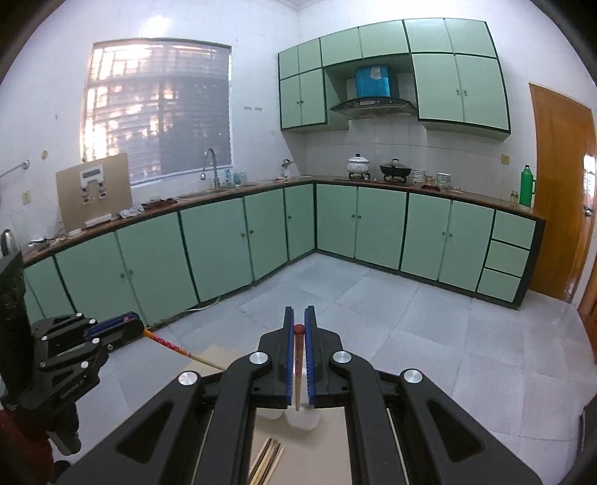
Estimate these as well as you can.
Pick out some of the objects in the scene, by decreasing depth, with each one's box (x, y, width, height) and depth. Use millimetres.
1. green kitchen cabinet: [316, 184, 41, 73], 2185 mm
2. green kitchen cabinet: [284, 184, 31, 76], 2114 mm
3. green kitchen cabinet: [278, 46, 21, 33], 1927 mm
4. green kitchen cabinet: [355, 187, 51, 83], 1866 mm
5. range hood: [331, 96, 87, 23], 1657 mm
6. green kitchen cabinet: [401, 193, 49, 88], 1596 mm
7. green kitchen cabinet: [181, 198, 71, 103], 1517 mm
8. green kitchen cabinet: [438, 201, 56, 90], 1359 mm
9. green kitchen cabinet: [116, 213, 82, 112], 1209 mm

